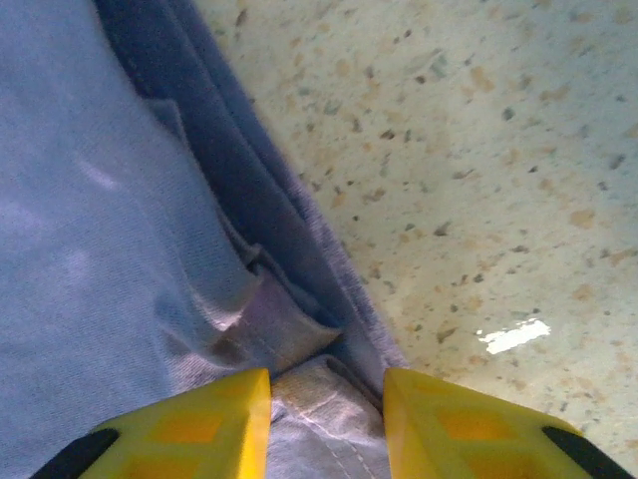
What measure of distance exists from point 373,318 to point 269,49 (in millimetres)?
63

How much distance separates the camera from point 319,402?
0.312 feet

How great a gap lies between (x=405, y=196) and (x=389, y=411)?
0.048m

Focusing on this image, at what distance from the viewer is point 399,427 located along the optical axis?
7.6 cm

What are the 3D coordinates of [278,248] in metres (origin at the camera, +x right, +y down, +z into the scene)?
(-0.010, 0.001, 0.090)

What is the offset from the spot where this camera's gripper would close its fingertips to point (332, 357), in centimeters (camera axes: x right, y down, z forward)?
(0.2, -0.7, 0.3)

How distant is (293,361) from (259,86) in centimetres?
6.4

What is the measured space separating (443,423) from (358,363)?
0.095 feet

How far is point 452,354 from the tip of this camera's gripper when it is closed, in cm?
3.1

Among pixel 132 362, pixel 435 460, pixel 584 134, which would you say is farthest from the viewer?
pixel 132 362

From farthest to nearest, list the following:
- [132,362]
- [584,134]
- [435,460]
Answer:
[132,362], [584,134], [435,460]

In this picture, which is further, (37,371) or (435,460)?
(37,371)

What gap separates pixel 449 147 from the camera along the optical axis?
81mm

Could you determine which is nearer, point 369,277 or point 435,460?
point 435,460

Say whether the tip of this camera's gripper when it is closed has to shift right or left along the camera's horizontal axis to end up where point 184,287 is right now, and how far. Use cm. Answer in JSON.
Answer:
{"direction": "left", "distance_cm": 3.3}

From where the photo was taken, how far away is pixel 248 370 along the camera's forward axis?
88mm

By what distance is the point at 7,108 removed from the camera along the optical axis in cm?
8.5

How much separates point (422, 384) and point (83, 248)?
0.085m

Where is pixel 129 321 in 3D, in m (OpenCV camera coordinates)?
(-0.049, 0.020, 0.099)

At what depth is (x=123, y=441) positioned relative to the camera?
0.198ft

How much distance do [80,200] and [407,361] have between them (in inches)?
3.42

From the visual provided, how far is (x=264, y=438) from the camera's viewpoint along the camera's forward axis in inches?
3.45

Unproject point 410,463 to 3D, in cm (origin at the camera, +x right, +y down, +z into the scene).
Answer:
(1.6, 3.8, 6.8)

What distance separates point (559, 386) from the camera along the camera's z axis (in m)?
0.092

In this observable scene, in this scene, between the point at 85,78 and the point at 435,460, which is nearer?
the point at 435,460

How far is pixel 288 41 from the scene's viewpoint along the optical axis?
0.079 meters

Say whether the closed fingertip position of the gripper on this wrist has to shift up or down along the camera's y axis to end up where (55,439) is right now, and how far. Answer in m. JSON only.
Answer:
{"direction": "down", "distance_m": 0.022}
